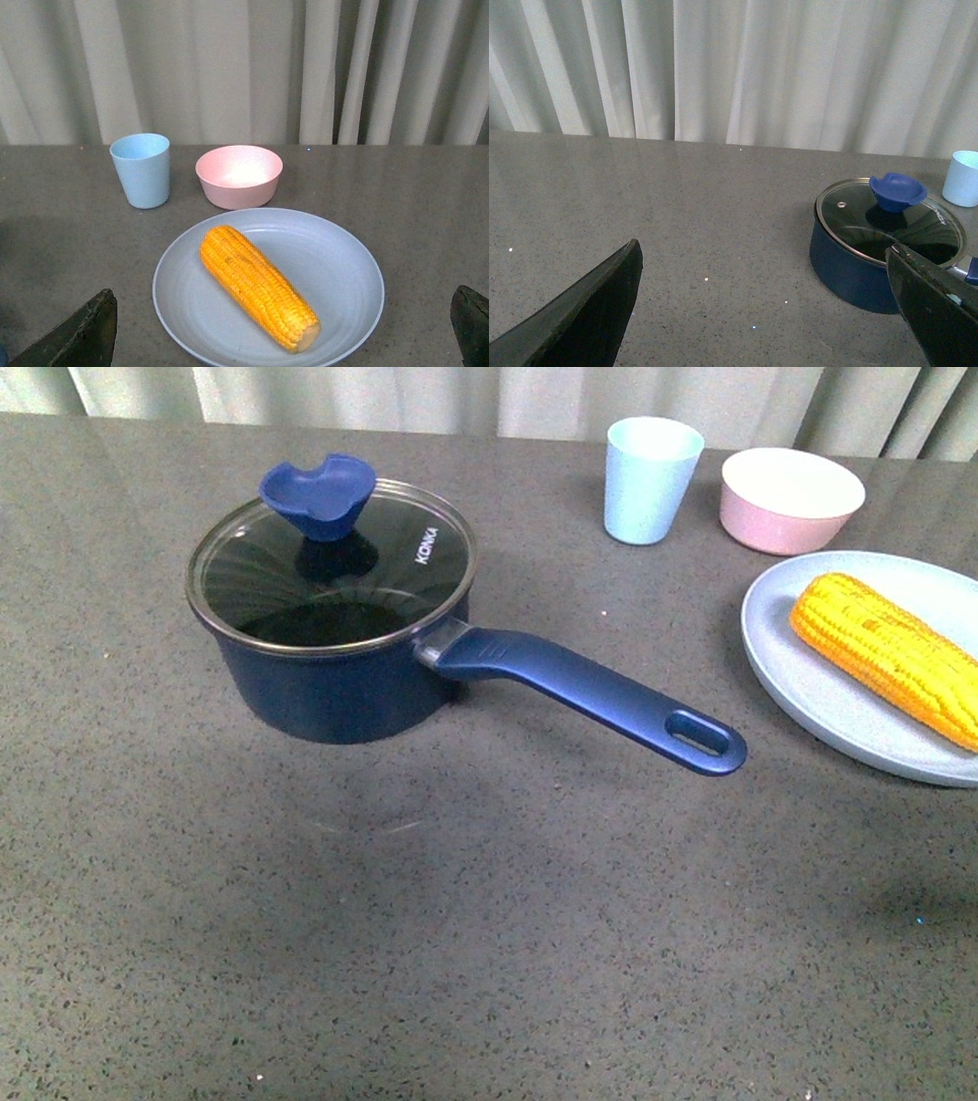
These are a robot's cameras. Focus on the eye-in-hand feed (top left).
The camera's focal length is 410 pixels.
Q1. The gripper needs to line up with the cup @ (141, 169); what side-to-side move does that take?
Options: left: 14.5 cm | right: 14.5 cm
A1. left: 14.5 cm

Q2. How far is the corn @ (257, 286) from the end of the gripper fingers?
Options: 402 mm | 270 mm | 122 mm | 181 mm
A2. 270 mm

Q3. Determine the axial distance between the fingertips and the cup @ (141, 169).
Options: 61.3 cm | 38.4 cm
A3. 38.4 cm

